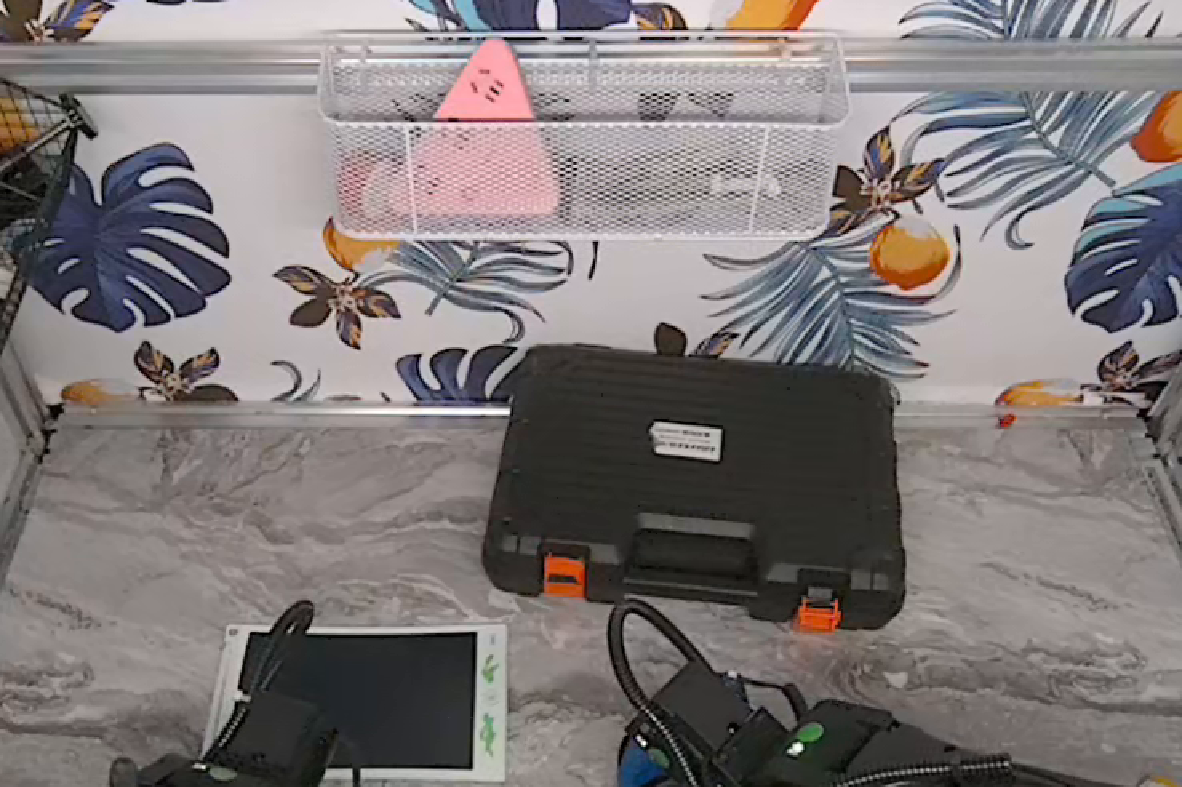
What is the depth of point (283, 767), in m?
0.733
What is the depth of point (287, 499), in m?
1.173
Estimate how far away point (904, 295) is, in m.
1.173
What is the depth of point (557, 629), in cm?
107.4
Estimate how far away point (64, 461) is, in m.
1.210
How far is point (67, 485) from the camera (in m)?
1.193
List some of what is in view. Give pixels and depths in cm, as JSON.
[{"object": "black plastic tool case", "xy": [661, 475], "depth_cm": 110.9}]
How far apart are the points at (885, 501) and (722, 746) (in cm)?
47.0
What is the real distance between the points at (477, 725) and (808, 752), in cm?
41.5
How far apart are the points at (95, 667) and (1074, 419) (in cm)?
102.3
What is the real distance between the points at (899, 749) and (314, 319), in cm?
79.2
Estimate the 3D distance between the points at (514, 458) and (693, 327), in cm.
24.4
